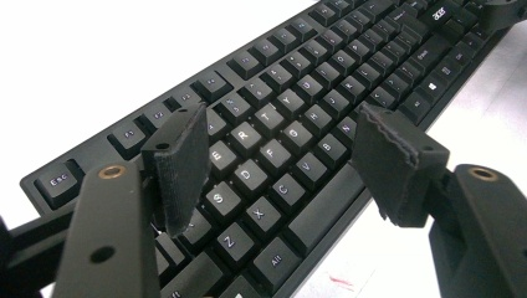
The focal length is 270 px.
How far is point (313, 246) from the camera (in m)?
0.134
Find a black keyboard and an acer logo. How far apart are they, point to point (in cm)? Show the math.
Black keyboard: at (390, 54), depth ~ 20.1 cm
Acer logo: at (441, 11), depth ~ 24.2 cm
Difference across the image ~ 8.5 cm
Depth difference = 24.2 - 20.1 = 4.1 cm
Distance = sqrt(difference across the image**2 + depth difference**2) = sqrt(8.5**2 + 4.1**2) = 9.4 cm
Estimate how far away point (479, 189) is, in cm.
6.4
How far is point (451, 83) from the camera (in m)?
0.199
